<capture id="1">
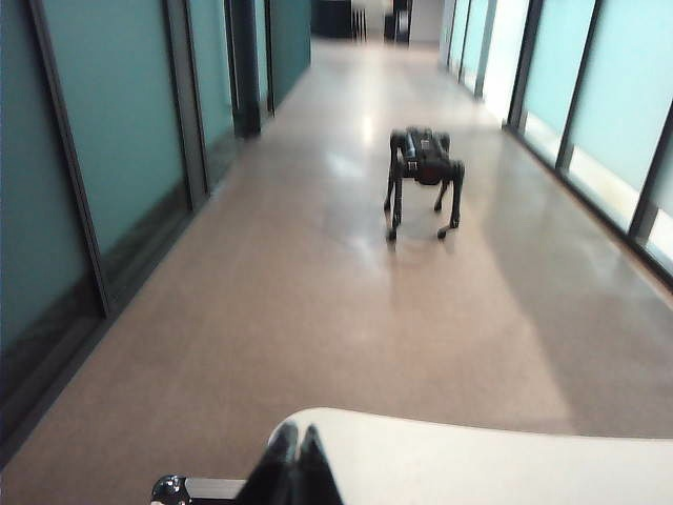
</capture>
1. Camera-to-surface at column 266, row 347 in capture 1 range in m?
In camera coordinates, the surface at column 266, row 347 in capture 1 has a depth of 1.61 metres.
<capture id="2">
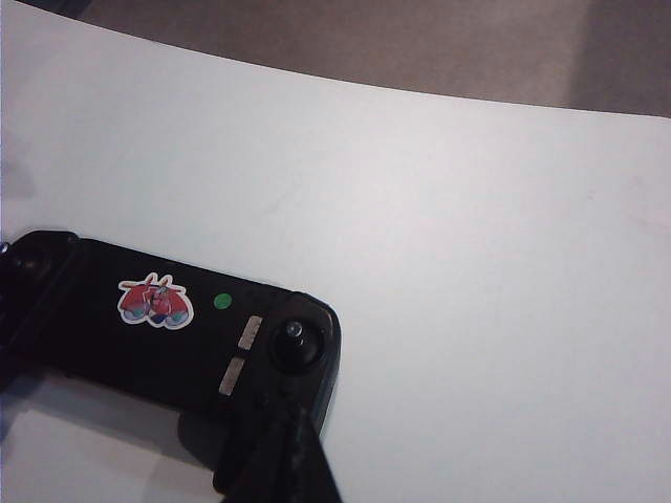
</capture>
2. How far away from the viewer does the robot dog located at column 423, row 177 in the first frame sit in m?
The distance between the lens and the robot dog located at column 423, row 177 in the first frame is 2.12 metres.
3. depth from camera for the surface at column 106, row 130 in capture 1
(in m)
The surface at column 106, row 130 in capture 1 appears at a camera distance of 1.60 metres.
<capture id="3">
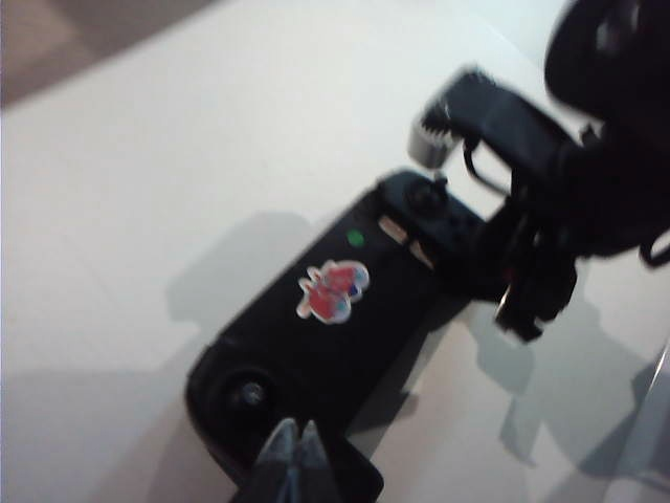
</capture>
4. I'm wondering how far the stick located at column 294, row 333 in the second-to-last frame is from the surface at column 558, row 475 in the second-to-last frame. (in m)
The 3D distance between the surface at column 558, row 475 in the second-to-last frame and the stick located at column 294, row 333 in the second-to-last frame comes to 0.16 metres.
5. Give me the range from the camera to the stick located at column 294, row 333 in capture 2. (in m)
The stick located at column 294, row 333 in capture 2 has a depth from the camera of 0.25 metres.
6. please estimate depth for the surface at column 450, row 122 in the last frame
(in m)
Looking through the camera, the surface at column 450, row 122 in the last frame is about 0.24 metres away.
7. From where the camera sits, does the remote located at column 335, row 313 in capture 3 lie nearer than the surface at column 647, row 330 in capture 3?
Yes.
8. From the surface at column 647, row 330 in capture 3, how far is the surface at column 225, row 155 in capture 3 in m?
The distance separating the surface at column 647, row 330 in capture 3 and the surface at column 225, row 155 in capture 3 is roughly 0.35 metres.
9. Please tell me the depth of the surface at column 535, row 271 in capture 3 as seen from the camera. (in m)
The distance between the camera and the surface at column 535, row 271 in capture 3 comes out to 0.25 metres.
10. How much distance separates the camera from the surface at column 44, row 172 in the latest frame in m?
The surface at column 44, row 172 in the latest frame sits 0.28 metres from the camera.
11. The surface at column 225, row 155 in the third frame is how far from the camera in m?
The depth of the surface at column 225, row 155 in the third frame is 0.33 metres.
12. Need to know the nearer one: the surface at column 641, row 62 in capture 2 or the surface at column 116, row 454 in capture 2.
Of the surface at column 116, row 454 in capture 2 and the surface at column 641, row 62 in capture 2, the one nearer the lens is the surface at column 116, row 454 in capture 2.
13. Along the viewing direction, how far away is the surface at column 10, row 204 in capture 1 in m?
From where the picture was taken, the surface at column 10, row 204 in capture 1 is about 1.16 metres away.
